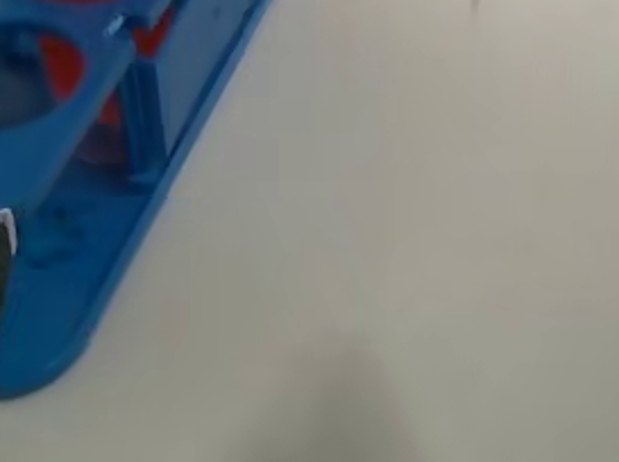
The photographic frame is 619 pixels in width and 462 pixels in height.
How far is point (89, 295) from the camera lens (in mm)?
163

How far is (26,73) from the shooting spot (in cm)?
16.3

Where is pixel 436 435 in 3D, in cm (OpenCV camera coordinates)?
(2.0, 3.3, 14.7)

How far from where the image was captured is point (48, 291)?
6.43 inches

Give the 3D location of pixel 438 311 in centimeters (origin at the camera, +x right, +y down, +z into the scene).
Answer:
(2.3, 1.5, 16.4)

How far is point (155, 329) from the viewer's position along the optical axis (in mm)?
161

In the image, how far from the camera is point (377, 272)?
0.559 ft

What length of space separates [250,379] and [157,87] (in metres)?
0.06

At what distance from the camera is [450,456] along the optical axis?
5.71 inches

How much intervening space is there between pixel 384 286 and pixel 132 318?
0.05 meters

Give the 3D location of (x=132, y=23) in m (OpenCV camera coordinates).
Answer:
(-0.032, -0.037, 0.154)

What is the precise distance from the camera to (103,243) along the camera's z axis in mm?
171

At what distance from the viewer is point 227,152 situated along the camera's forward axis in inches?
7.57

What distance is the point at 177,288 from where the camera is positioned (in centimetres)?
16.8
